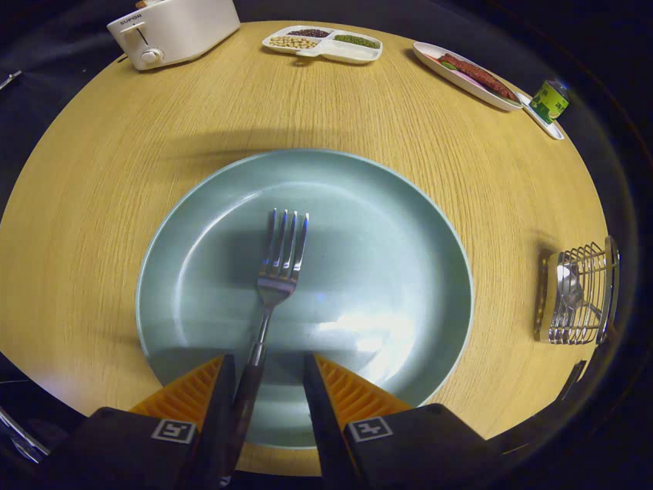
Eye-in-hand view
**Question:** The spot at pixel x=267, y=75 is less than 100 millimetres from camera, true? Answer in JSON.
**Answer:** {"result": false}

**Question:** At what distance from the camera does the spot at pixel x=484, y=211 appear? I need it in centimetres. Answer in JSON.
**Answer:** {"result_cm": 19.3}

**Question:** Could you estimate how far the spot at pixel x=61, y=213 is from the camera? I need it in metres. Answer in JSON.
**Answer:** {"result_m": 0.144}

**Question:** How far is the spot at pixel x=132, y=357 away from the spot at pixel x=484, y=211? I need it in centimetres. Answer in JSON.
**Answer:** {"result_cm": 31.8}

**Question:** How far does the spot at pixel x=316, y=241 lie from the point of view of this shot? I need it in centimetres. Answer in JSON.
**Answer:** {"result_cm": 16.2}

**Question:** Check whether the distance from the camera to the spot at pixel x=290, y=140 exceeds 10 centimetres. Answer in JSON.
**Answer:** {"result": true}

